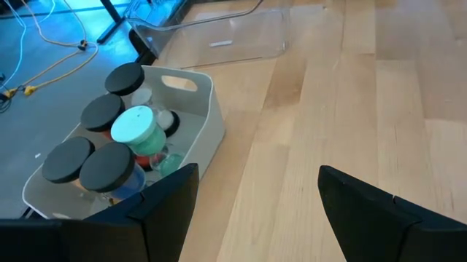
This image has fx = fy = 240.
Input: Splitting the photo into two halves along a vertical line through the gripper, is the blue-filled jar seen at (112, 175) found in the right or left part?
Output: Left
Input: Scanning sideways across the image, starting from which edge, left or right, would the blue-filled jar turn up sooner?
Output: Left
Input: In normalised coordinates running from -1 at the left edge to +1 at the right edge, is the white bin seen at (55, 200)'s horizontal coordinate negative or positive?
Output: Negative
